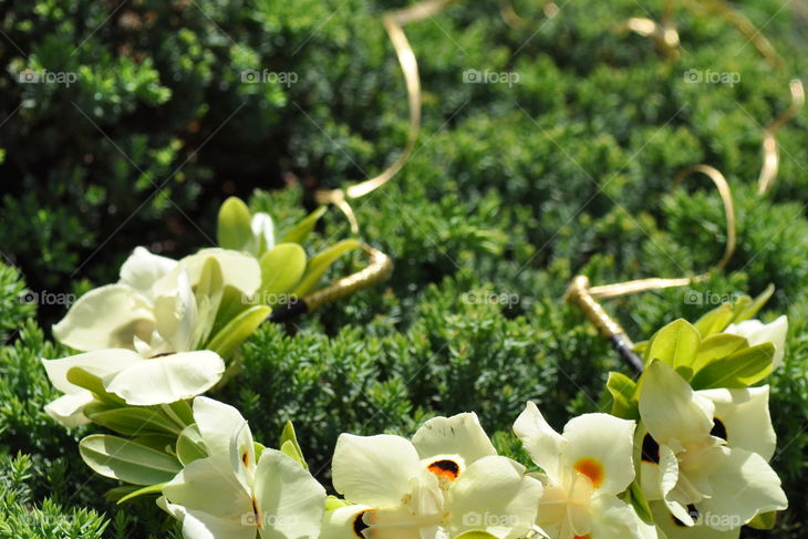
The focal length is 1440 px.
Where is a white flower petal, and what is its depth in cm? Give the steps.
Position in the image: (167, 377)
Endpoints: (107, 390), (225, 365)
Size in pixels = sqrt((225 - 107)^2 + (390 - 365)^2) = 121 px
Real size: about 3.5 cm
Distance = focal length * real size / size in pixels = 1440 * 3.5 / 121 = 41.7 cm
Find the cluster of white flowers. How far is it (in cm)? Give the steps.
Position in the image: (438, 473)
Endpoints: (51, 379), (781, 506)
Size in pixels = sqrt((781 - 51)^2 + (506 - 379)^2) = 741 px
Real size: about 21.5 cm
Distance = focal length * real size / size in pixels = 1440 * 21.5 / 741 = 41.8 cm
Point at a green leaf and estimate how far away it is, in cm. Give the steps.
Position in the image: (127, 459)
Endpoints: (79, 447), (180, 470)
Size in pixels = sqrt((180 - 79)^2 + (470 - 447)^2) = 104 px
Real size: about 3.1 cm
Distance = focal length * real size / size in pixels = 1440 * 3.1 / 104 = 42.9 cm
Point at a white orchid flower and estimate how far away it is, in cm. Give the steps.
Position in the image: (427, 495)
Endpoints: (328, 512), (538, 484)
Size in pixels = sqrt((538 - 328)^2 + (512 - 484)^2) = 212 px
Real size: about 6.0 cm
Distance = focal length * real size / size in pixels = 1440 * 6.0 / 212 = 40.8 cm
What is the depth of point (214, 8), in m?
0.620
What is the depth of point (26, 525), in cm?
41.9
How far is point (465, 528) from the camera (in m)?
0.406
